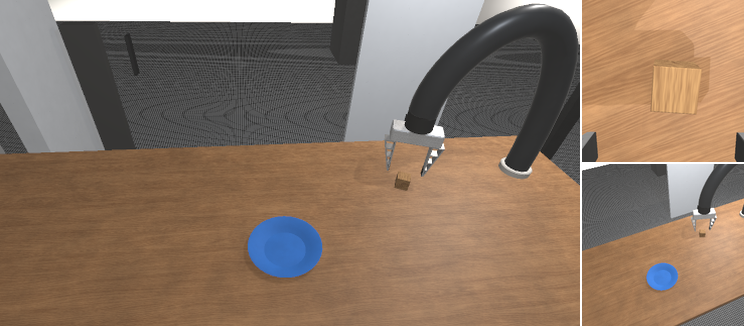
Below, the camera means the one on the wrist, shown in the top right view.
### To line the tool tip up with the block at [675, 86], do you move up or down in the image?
Up.

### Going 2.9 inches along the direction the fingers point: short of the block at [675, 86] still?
No.

